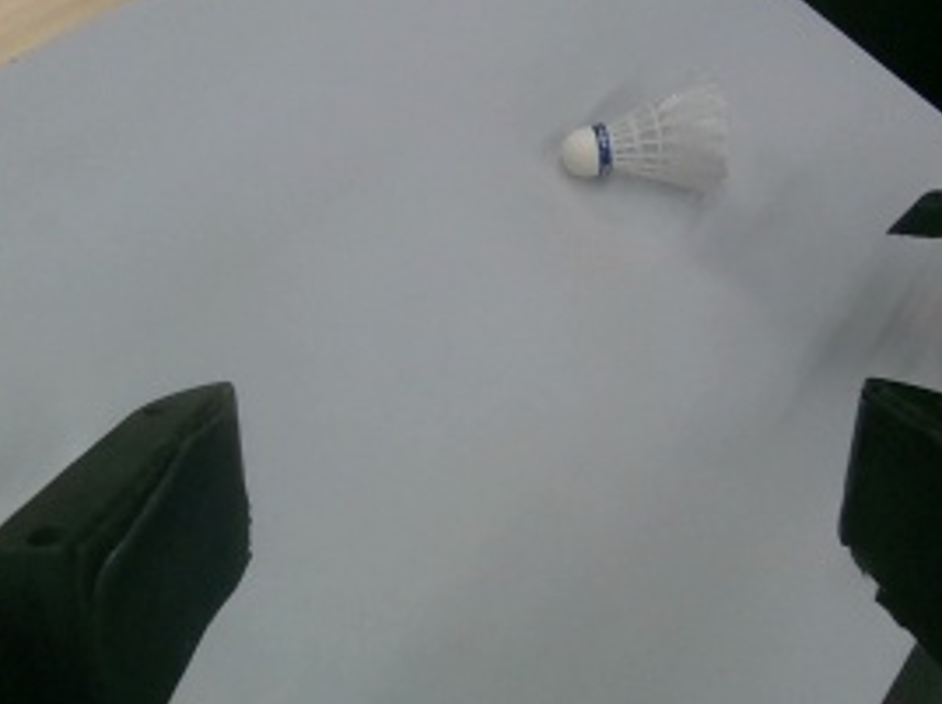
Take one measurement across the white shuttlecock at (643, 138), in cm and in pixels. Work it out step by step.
Actual span: about 7.6 cm
Edges: (569, 138), (723, 138)
Apparent span = 723 - 569 = 154 px
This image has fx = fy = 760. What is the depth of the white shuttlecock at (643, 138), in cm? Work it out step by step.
Distance = focal length * actual span / apparent span = 760 * 7.6 / 154 = 37.5 cm
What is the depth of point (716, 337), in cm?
39.0
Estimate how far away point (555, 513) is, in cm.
34.0
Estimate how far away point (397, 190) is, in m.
0.380
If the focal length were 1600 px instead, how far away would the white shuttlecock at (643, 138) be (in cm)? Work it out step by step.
Distance = focal length * actual span / apparent span = 1600 * 7.6 / 154 = 79.0 cm
